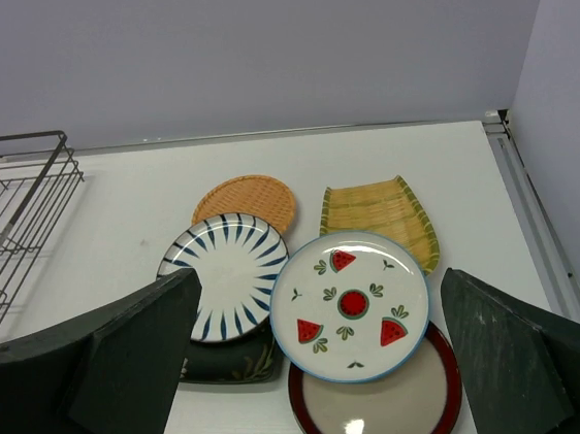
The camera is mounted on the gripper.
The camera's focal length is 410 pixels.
The width across the white plate at <352, 299> works out to 0.202m.
Between the white plate at <352, 299> and the rack, the nearer to the camera turns out to be the white plate.
